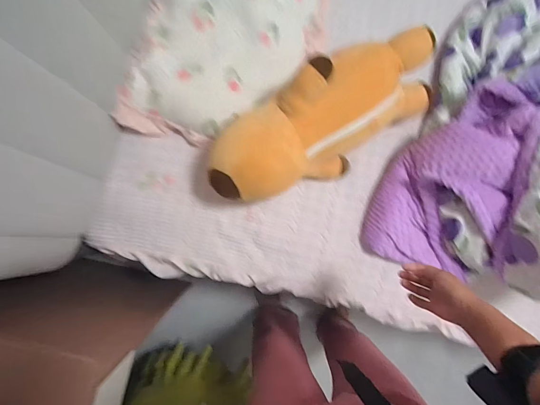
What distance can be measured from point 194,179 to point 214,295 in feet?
2.488

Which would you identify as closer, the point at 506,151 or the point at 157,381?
the point at 506,151

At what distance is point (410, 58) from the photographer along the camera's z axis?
717 millimetres

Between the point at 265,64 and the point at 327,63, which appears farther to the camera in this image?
the point at 265,64

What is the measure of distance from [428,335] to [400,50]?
3.607 feet

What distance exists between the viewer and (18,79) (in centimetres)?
52.4

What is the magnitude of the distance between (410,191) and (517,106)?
1.011 feet

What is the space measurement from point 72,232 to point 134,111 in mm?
325

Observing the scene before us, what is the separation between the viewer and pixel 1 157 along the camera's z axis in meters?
0.522

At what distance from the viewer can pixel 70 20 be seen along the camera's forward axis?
58.7 cm

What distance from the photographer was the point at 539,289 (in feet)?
2.201

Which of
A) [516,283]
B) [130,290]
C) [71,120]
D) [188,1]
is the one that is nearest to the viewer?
[71,120]

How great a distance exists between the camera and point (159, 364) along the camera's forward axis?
99.2cm

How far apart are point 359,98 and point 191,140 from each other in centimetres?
43.6

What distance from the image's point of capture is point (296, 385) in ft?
1.904

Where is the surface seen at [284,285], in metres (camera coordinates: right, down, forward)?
(0.039, 0.232, 0.843)

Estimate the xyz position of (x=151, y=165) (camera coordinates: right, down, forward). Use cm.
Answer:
(-31.1, -9.7, 79.6)

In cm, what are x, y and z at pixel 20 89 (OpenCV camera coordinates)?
(-43.7, -19.8, 53.2)

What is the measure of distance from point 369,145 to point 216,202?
1.483 feet

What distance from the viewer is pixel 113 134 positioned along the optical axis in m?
0.749

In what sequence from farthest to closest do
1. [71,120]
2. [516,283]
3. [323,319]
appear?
[323,319], [516,283], [71,120]

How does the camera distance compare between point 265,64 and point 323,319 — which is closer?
point 265,64

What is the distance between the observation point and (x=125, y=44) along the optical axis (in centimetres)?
74.1
